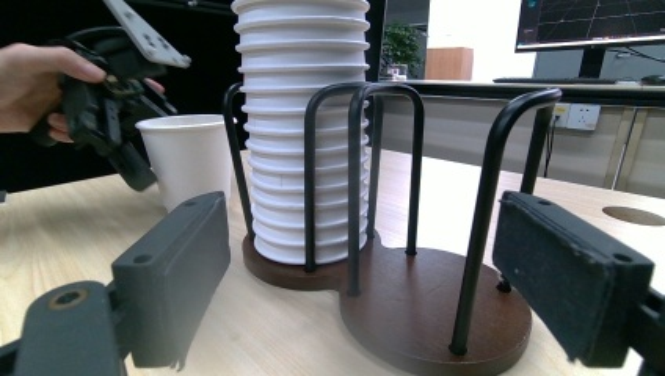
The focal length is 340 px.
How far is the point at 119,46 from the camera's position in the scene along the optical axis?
29.5 cm

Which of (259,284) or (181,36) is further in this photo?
(181,36)

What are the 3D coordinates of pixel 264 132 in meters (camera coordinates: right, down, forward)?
(-0.041, -0.034, 0.208)

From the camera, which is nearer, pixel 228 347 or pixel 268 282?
pixel 228 347

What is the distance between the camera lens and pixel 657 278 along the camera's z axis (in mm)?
230

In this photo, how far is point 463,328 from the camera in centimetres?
15.3

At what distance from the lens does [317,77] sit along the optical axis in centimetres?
19.6

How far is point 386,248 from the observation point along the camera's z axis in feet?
0.825

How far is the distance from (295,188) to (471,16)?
15.087 ft

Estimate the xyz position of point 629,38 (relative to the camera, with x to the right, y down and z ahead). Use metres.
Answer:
(1.196, -0.600, 1.362)

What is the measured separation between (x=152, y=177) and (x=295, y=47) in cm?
19.2

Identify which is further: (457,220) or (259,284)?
(457,220)

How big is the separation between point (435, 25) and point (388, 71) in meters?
2.852

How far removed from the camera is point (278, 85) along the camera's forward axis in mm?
196

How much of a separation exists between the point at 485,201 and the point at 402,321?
0.085 meters

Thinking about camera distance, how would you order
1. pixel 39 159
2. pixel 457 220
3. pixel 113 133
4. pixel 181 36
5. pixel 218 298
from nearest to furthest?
1. pixel 218 298
2. pixel 113 133
3. pixel 457 220
4. pixel 39 159
5. pixel 181 36

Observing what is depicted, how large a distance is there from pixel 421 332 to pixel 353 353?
0.036m

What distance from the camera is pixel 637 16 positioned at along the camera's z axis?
1333 millimetres

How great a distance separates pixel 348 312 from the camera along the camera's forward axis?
0.187 meters

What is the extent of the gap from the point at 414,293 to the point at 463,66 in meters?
4.278

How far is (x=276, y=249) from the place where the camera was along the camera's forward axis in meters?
0.233

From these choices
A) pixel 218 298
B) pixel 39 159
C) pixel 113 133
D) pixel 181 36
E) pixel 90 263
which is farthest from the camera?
pixel 181 36

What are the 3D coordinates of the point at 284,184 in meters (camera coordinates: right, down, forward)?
(-0.029, -0.002, 0.214)
